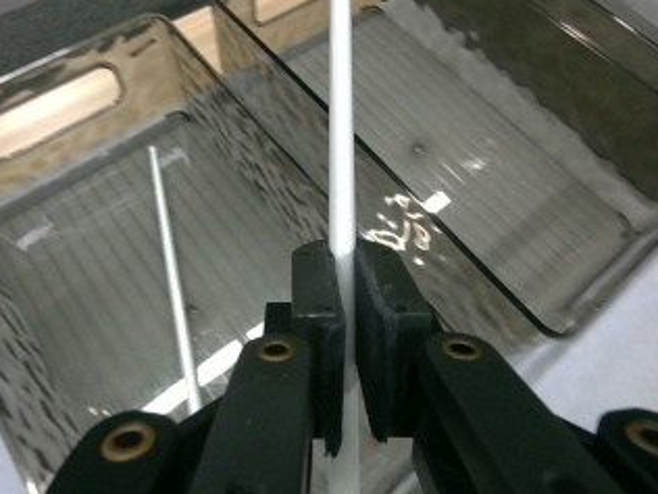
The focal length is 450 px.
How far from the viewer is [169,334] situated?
0.24m

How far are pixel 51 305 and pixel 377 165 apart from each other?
0.19m

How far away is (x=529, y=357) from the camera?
260 mm

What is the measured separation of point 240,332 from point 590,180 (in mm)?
252

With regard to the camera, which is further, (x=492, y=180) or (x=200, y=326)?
(x=492, y=180)

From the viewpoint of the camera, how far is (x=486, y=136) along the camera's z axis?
0.32 meters

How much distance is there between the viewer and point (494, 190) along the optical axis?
30.4 centimetres

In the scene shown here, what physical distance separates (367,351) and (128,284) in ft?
0.68

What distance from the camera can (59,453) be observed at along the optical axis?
17.6 centimetres

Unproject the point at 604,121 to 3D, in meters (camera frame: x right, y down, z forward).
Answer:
(0.169, -0.077, 0.285)

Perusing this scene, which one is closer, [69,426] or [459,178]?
[69,426]

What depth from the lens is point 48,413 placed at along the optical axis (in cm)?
19.0

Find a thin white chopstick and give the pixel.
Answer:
[340,121]

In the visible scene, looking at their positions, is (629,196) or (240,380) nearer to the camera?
(240,380)

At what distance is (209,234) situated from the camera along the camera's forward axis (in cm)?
27.0

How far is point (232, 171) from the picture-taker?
290 millimetres

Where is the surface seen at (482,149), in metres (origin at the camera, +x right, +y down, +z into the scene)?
(0.105, -0.068, 0.317)

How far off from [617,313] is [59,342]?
0.32m
